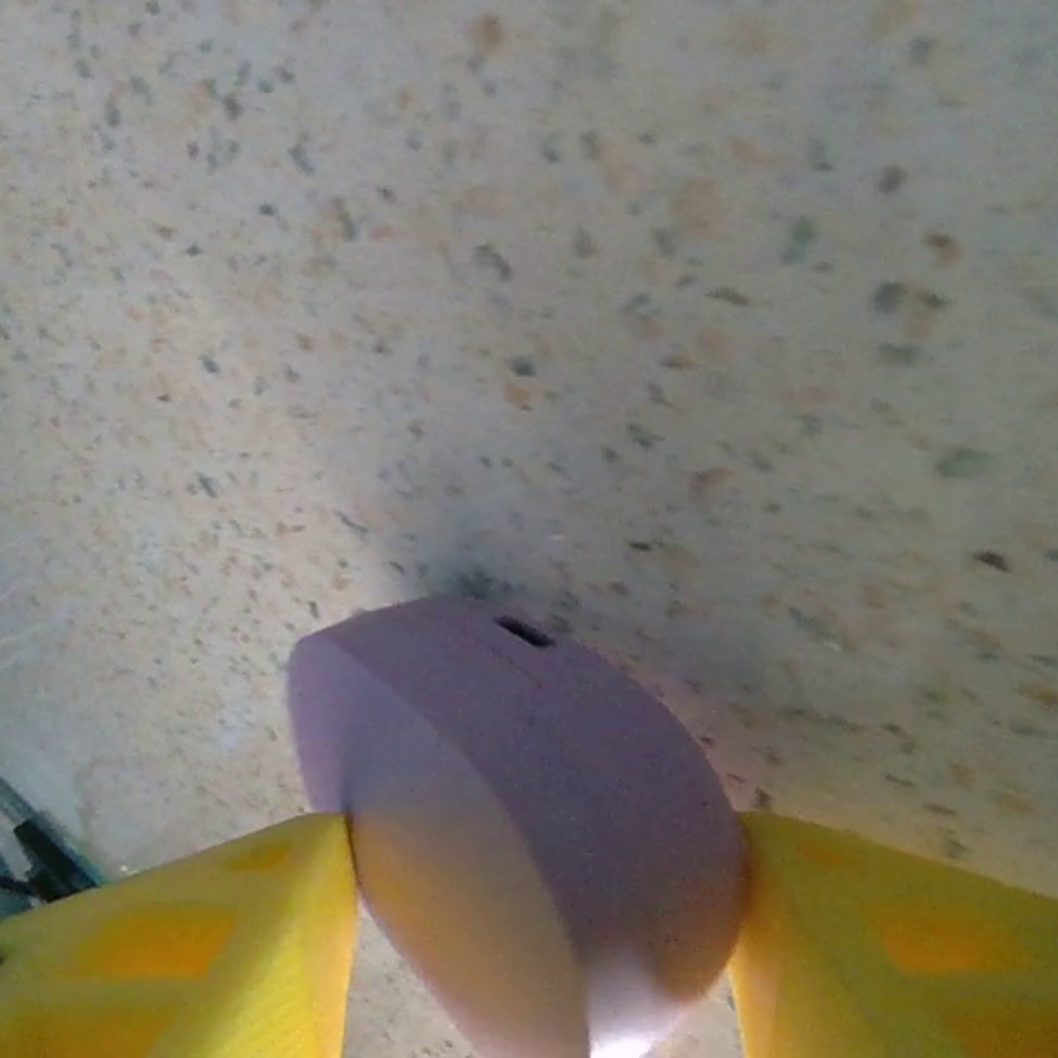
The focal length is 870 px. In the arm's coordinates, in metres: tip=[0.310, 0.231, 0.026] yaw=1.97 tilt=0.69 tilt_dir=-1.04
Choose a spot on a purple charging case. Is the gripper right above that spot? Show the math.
Purple charging case: pixel (525, 774)
Where the gripper would land: (540, 858)
Offset right in the image ≈ 0.005 m
Offset up in the image ≈ 0.023 m
Image right, in the arm's axes = (cos(yaw), sin(yaw)) = (cos(1.97), sin(1.97)) = (-0.389, 0.921)
Image up, in the arm's axes = (-sin(yaw), cos(yaw)) = (-0.921, -0.389)
Move = offset right × image right + offset up × image up = 0.005 × (-0.389, 0.921) + 0.023 × (-0.921, -0.389) = (-0.023, -0.004) m
Goal = tip + move = (0.310, 0.231) + (-0.023, -0.004) = (0.287, 0.227) m
Length of the move = √((-0.023)² + (-0.004)²) = 0.023 m
Lined up (within 0.02 m)? 0.023 ≥ 0.02, so no
